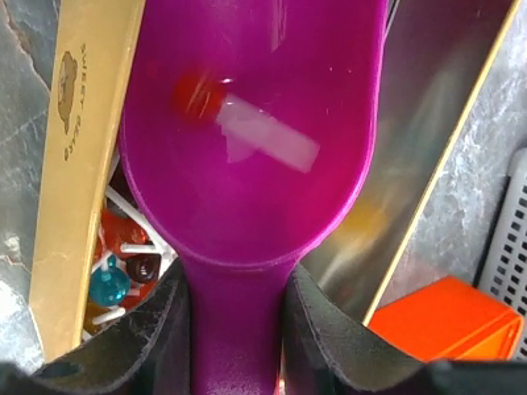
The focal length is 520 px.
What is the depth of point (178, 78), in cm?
10.7
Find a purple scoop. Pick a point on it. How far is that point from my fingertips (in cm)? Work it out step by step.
Where the fingertips would meet: pixel (238, 270), depth ≈ 14.9 cm
Purple scoop: pixel (266, 5), depth ≈ 10.4 cm
Forward = object depth − fingertip depth = 10.4 − 14.9 = -4.5 cm
Right of the fingertips ≈ 0.6 cm
Down from the fingertips ≈ -6.0 cm
Distance = √(forward² + right² + down²) = √((-4.5)² + 0.6² + (-6.0)²) = 7.5 cm
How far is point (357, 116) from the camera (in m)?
0.11
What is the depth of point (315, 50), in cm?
10.6
